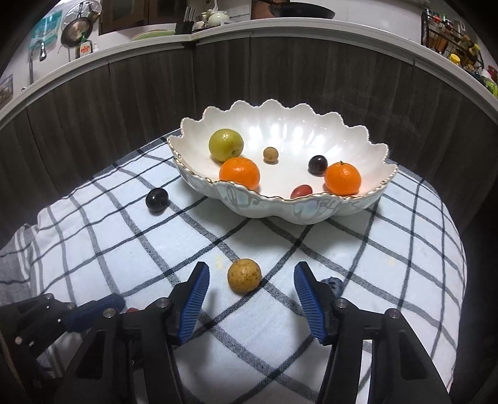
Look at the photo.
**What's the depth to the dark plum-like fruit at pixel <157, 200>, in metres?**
Its depth is about 0.195 m.

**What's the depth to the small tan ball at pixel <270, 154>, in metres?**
Its depth is about 0.258 m.

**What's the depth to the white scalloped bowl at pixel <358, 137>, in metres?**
Its depth is about 0.251 m.

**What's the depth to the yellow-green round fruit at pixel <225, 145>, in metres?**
Its depth is about 0.236 m.

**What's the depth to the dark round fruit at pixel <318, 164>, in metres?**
Its depth is about 0.241 m.

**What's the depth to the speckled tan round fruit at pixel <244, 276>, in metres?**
Its depth is about 0.134 m.

